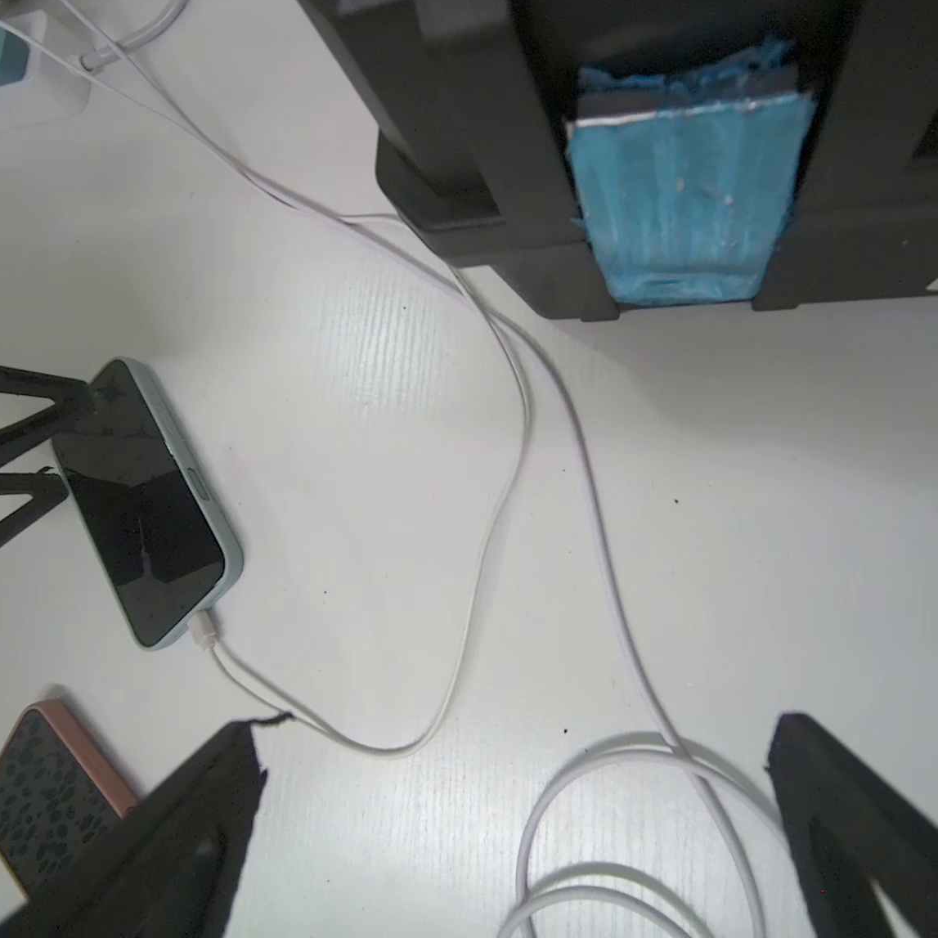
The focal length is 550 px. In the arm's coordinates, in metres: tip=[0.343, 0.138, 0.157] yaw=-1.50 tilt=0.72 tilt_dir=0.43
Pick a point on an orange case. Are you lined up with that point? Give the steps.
Orange case: pixel (49, 797)
Spot straight below the gripper: (614, 646)
Gap right in the image ≈ -0.302 m
Gap up in the image ≈ -0.087 m
Image right, in the arm's axes = (cos(yaw), sin(yaw)) = (cos(-1.50), sin(-1.50)) = (0.071, -0.997)
Image up, in the arm's axes = (-sin(yaw), cos(yaw)) = (0.997, 0.071)
Move = gap right * image right + gap up * image up = -0.302 * (0.071, -0.997) + (-0.087) * (0.997, 0.071) = (-0.108, 0.295) m
New position = tip + move = (0.343, 0.138) + (-0.108, 0.295) = (0.235, 0.433) m
Length of the move = sqrt((-0.108)^2 + 0.295^2) = 0.314 m
Lined up (within 0.02 m)? 0.314 >= 0.02, so no
